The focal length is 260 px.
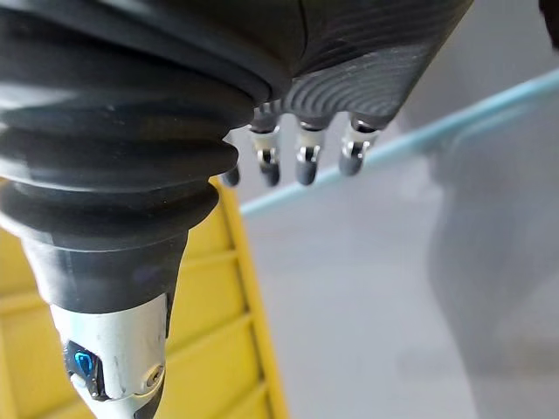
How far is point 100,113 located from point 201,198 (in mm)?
30

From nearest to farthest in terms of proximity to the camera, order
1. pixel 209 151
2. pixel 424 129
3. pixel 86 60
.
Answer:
pixel 86 60
pixel 209 151
pixel 424 129

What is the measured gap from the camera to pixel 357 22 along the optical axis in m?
0.064

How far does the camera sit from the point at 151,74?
46mm

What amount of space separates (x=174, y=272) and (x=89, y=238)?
0.024 metres

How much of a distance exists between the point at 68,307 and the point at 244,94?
65mm

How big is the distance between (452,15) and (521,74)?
735 mm

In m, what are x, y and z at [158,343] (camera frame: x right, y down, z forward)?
(-0.031, 0.033, 0.072)

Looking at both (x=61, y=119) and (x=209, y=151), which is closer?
(x=61, y=119)

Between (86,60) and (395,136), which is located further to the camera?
(395,136)

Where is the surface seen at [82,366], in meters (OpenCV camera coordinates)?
(-0.045, 0.034, 0.062)

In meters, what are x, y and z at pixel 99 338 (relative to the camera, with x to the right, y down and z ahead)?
(-0.040, 0.027, 0.061)

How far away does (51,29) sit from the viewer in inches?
1.41

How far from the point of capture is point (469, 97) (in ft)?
2.011

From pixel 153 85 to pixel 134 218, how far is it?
26mm

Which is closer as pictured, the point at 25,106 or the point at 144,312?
the point at 25,106

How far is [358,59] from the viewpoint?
0.250ft

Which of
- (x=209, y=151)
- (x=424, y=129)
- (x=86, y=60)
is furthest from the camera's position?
(x=424, y=129)

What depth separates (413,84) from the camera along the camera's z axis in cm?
9.9

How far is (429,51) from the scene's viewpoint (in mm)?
84

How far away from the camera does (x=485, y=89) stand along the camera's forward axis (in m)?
0.595

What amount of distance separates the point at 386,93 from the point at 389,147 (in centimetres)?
69.8

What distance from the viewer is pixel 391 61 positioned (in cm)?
8.0
